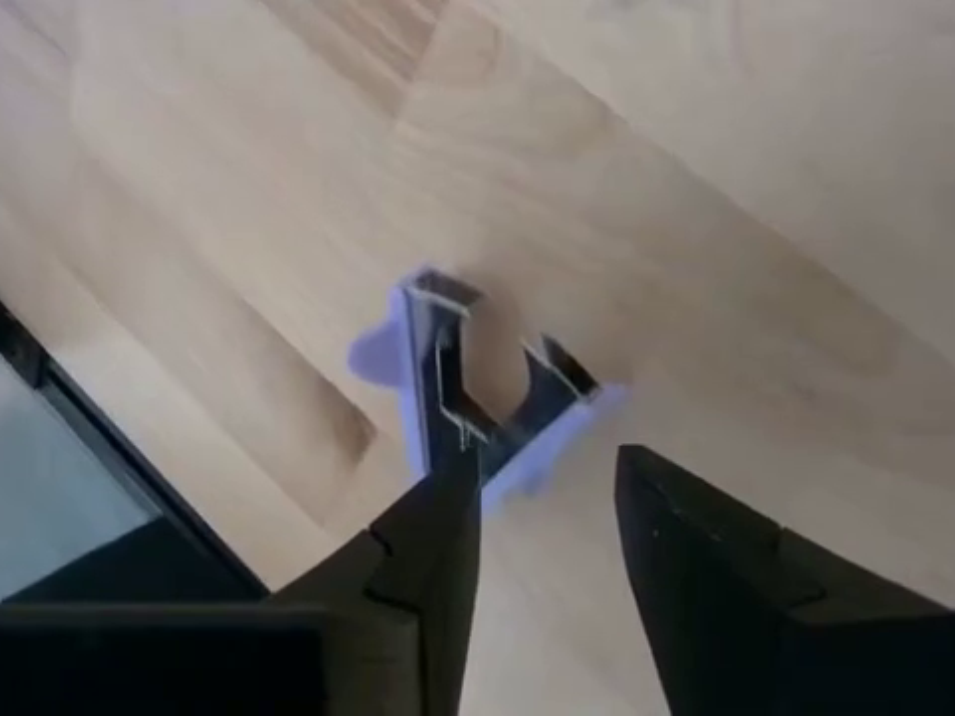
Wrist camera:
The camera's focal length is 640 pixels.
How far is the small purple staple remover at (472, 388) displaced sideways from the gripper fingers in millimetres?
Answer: Left 13mm
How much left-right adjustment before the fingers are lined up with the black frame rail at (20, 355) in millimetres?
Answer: Left 186mm
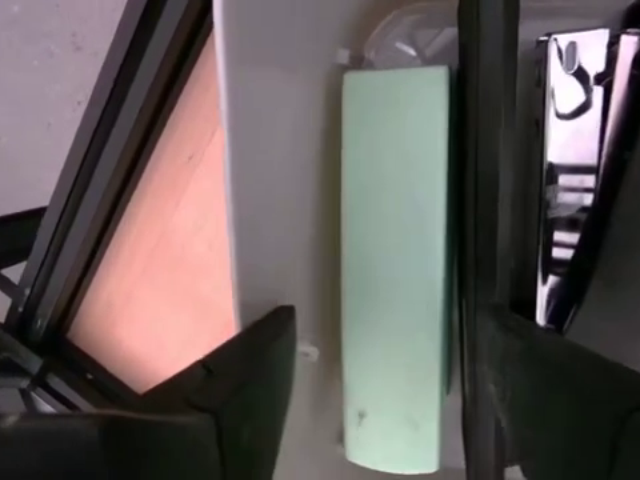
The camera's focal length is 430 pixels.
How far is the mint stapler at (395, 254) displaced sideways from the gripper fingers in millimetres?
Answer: Right 3mm
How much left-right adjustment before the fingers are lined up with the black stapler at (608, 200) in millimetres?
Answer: Right 56mm
